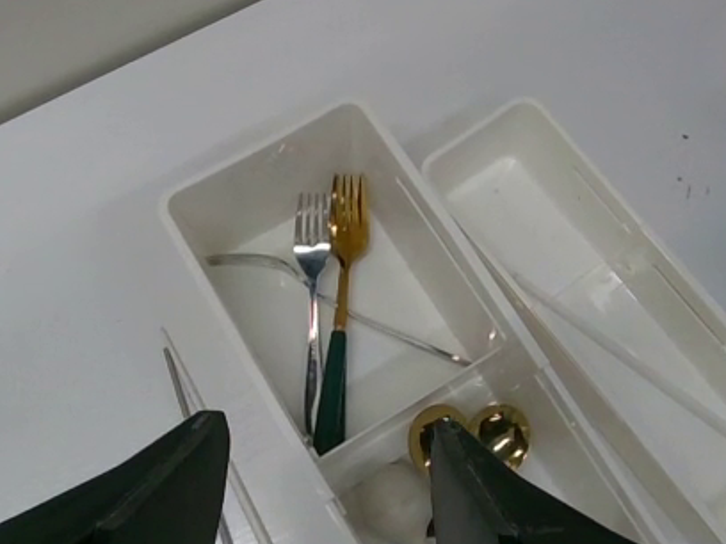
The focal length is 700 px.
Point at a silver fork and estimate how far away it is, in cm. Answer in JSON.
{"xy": [310, 226], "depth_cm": 46.7}
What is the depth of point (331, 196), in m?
0.482
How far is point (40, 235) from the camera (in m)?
0.484
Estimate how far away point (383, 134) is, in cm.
41.4
